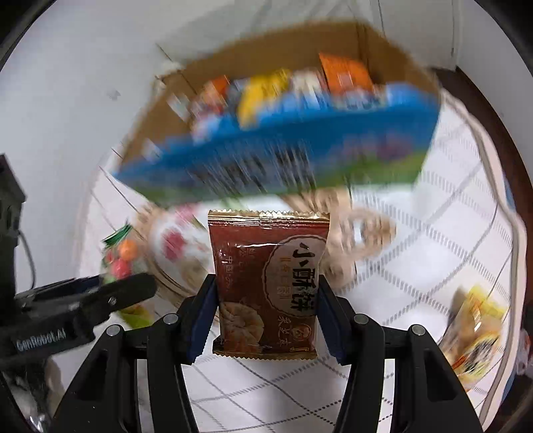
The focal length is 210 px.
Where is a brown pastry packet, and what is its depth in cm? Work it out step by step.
Position in the image: (267, 254)
Edges: (216, 284), (317, 286)
Apparent span = sqrt((317 - 216)^2 + (286 - 284)^2) = 101 px
Actual span: about 5.2 cm
Depth = focal length * actual span / apparent span = 210 * 5.2 / 101 = 10.8 cm
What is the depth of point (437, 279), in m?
0.141
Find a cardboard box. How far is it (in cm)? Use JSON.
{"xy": [189, 172], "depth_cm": 17.3}
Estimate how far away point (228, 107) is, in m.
0.270
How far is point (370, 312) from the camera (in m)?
0.167
